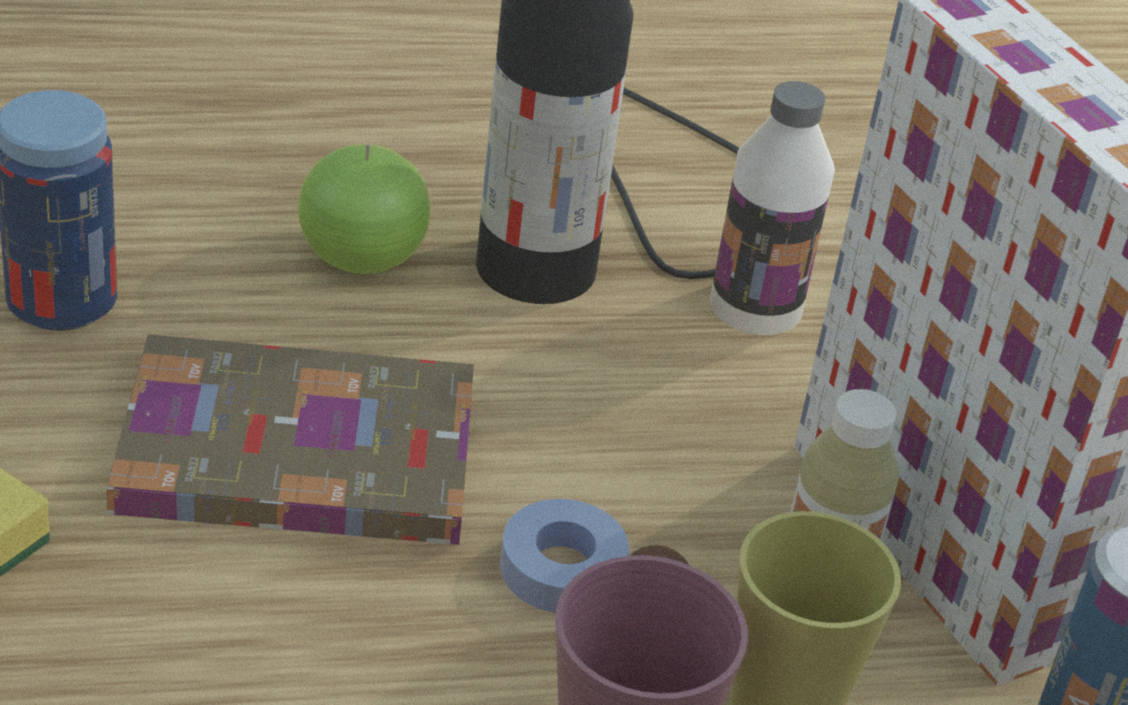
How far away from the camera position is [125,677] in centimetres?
102.7

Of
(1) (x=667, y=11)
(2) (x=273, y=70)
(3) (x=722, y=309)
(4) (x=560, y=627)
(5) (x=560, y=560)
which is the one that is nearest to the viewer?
(4) (x=560, y=627)

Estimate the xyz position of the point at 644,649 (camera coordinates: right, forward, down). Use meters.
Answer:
(0.039, 1.009, 0.143)

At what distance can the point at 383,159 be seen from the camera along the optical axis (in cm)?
126.4

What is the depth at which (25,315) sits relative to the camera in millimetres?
1213

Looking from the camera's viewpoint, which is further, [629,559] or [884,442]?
[884,442]

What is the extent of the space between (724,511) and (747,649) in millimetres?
168

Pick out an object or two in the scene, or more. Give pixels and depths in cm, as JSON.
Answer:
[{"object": "cup", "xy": [814, 587], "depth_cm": 104.3}, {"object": "bottle", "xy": [775, 216], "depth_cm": 123.3}]

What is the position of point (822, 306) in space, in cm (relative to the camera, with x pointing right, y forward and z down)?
(16.2, 131.8, -2.9)

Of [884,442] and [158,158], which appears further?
[158,158]

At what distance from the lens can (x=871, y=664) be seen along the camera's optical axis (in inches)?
42.75

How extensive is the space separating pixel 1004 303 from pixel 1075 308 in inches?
2.04

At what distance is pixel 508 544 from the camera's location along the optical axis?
3.605 ft

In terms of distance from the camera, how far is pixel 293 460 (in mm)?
1130

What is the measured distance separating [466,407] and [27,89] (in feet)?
1.432

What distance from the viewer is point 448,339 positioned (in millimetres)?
1254

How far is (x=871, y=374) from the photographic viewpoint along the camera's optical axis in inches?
44.11
